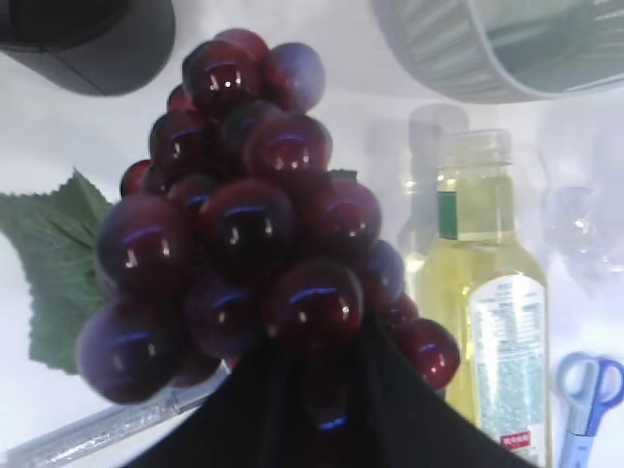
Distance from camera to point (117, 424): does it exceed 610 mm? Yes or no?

no

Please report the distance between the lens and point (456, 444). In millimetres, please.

66 mm

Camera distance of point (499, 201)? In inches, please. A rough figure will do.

10 in

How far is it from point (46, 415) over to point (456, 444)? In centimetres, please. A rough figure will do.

27 cm

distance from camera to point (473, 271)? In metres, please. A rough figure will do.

0.25 m

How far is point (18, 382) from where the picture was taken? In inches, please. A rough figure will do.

10 in

